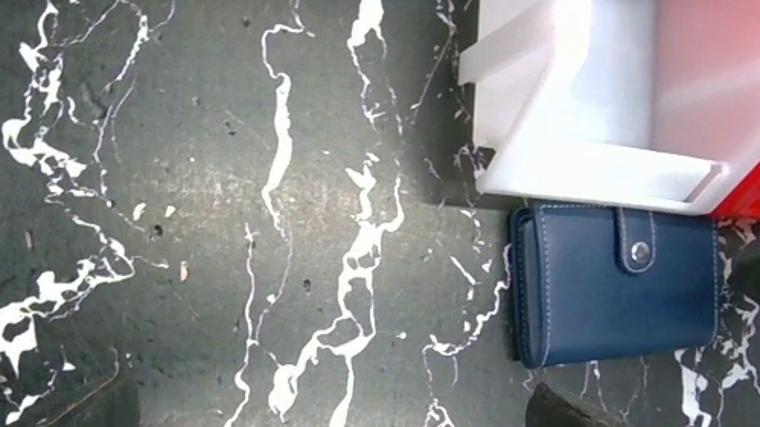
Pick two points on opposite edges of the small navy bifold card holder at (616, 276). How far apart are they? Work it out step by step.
Physical span ≈ 6.8 cm
Edges: (612, 208), (619, 355)
Apparent span = √((619 - 612)² + (355 - 208)²) = 147 px
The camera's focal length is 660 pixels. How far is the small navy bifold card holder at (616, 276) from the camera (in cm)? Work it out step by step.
Depth = focal length · physical span / apparent span = 660 · 6.8 / 147 = 30.5 cm
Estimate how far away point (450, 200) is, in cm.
29.7
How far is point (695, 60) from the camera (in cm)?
30.3
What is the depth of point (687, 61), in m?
0.308
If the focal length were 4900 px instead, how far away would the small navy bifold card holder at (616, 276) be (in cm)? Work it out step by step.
Depth = focal length · physical span / apparent span = 4900 · 6.8 / 147 = 226.7 cm
